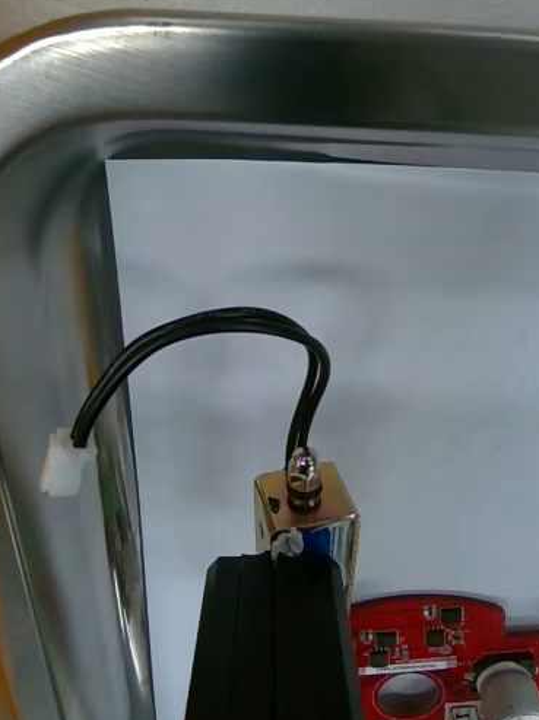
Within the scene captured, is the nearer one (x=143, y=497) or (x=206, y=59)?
(x=206, y=59)

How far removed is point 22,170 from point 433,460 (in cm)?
10.7

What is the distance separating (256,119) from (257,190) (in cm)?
3.3

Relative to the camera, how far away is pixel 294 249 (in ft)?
0.35

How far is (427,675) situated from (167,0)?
18.3 centimetres

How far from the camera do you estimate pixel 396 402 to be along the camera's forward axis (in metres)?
0.13

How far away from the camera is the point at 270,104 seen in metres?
0.07

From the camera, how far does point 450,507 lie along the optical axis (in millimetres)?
146

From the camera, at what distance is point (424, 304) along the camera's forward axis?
0.12m

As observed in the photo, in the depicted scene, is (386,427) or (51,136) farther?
(386,427)

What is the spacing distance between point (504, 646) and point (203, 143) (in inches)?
6.26

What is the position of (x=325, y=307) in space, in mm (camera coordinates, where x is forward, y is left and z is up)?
(115, -11, 11)

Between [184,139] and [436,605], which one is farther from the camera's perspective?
[436,605]

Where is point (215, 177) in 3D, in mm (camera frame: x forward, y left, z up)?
(100, 10, 33)

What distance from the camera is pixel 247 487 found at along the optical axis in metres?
0.14

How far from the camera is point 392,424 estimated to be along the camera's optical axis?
13.1cm

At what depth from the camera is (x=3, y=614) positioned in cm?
12.1

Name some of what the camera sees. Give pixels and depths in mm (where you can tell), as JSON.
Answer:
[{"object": "metal tray", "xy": [28, 143], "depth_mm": 71}, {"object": "black cable", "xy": [219, 330]}, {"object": "circuit board", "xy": [438, 682], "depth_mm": 175}]
